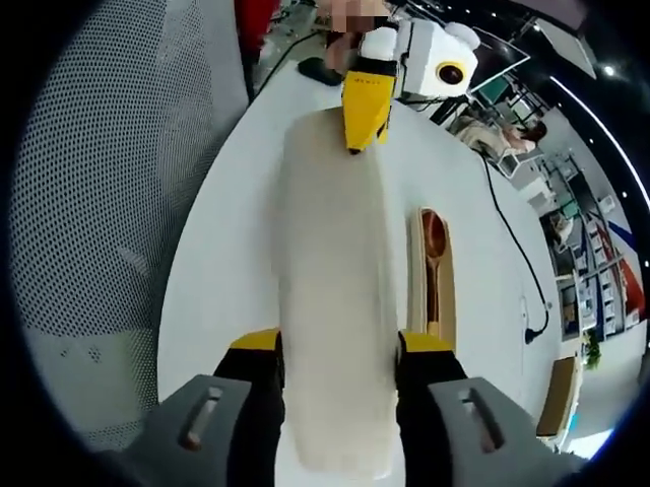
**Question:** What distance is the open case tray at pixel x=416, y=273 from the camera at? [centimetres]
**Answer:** 21.9 cm.

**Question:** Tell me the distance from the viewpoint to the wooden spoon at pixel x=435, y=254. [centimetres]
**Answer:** 22.6 cm.

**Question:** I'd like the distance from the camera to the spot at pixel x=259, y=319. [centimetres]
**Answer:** 15.3 cm.

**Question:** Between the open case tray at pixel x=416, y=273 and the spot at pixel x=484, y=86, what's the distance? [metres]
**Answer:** 1.882 m.

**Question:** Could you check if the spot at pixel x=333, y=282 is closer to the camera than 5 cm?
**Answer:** No.

